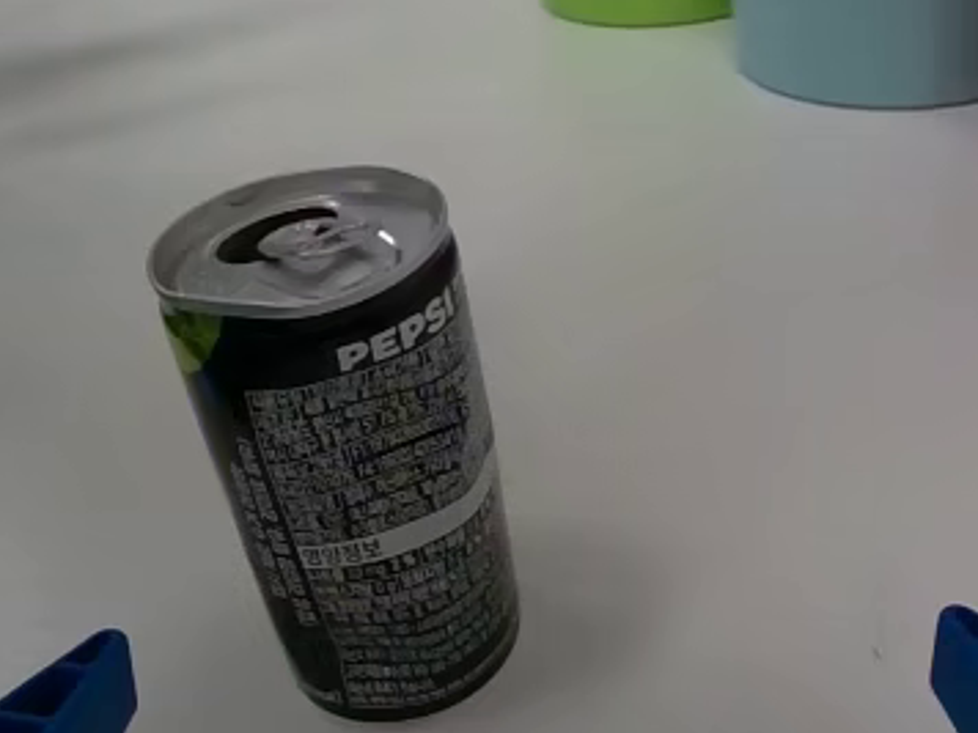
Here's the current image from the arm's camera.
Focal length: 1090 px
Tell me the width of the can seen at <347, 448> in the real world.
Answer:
I'd estimate 5 cm.
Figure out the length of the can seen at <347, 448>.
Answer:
My estimate is 11 cm.
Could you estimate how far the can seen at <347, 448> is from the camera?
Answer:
The can seen at <347, 448> sits about 19 cm away.
